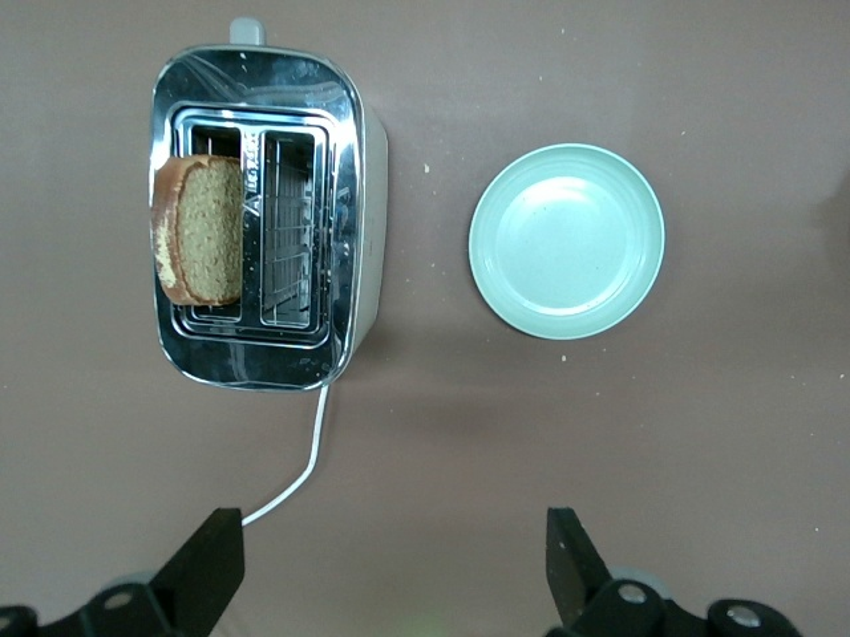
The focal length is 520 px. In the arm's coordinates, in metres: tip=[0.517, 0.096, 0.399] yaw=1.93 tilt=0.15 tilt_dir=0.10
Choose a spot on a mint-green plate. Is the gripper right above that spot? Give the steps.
Mint-green plate: at (567, 239)
Going straight down, the gripper lands at: (434, 294)
Offset right in the picture ≈ 0.141 m
Offset up in the picture ≈ 0.057 m
Picture right, in the arm's axes = (cos(yaw), sin(yaw)) = (cos(1.93), sin(1.93)) = (-0.352, 0.936)
Picture up, in the arm's axes = (-sin(yaw), cos(yaw)) = (-0.936, -0.352)
Move = offset right × picture right + offset up × picture up = 0.141 × (-0.352, 0.936) + 0.057 × (-0.936, -0.352) = (-0.103, 0.112) m
Target = tip + move = (0.517, 0.096) + (-0.103, 0.112) = (0.414, 0.208) m
Length of the move = √((-0.103)² + 0.112²) = 0.152 m
Lined up (within 0.02 m)? 0.152 ≥ 0.02, so no
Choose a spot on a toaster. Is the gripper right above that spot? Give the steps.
Toaster: at (260, 80)
Going straight down, the gripper lands at: (434, 294)
Offset right in the picture ≈ -0.108 m
Offset up in the picture ≈ 0.181 m
Picture right, in the arm's axes = (cos(yaw), sin(yaw)) = (cos(1.93), sin(1.93)) = (-0.352, 0.936)
Picture up, in the arm's axes = (-sin(yaw), cos(yaw)) = (-0.936, -0.352)
Move = offset right × picture right + offset up × picture up = -0.108 × (-0.352, 0.936) + 0.181 × (-0.936, -0.352) = (-0.131, -0.165) m
Target = tip + move = (0.517, 0.096) + (-0.131, -0.165) = (0.386, -0.069) m
Length of the move = √((-0.131)² + (-0.165)²) = 0.211 m
Lined up (within 0.02 m)? 0.211 ≥ 0.02, so no
